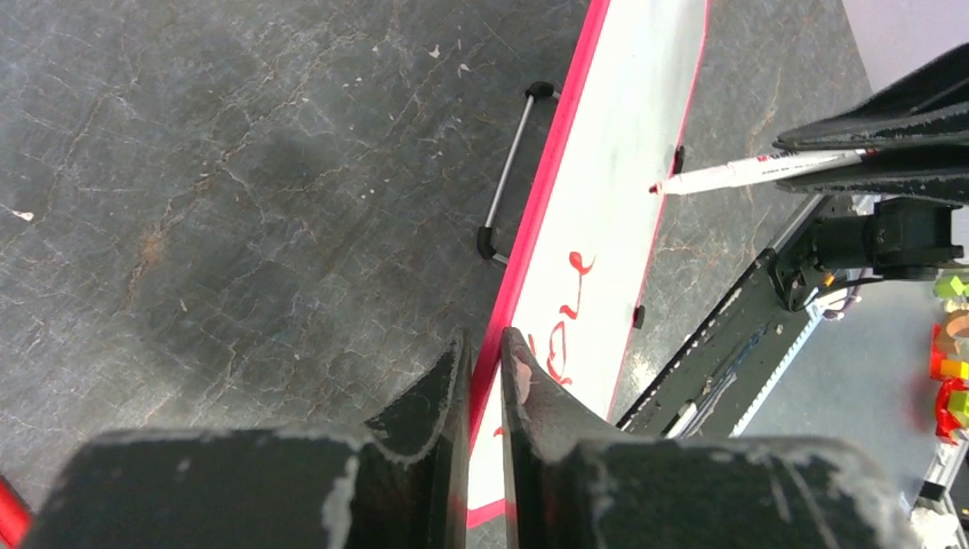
you're the gripper. is the marker at (765, 168) less than 0.3 m from your fingertips? Answer: Yes.
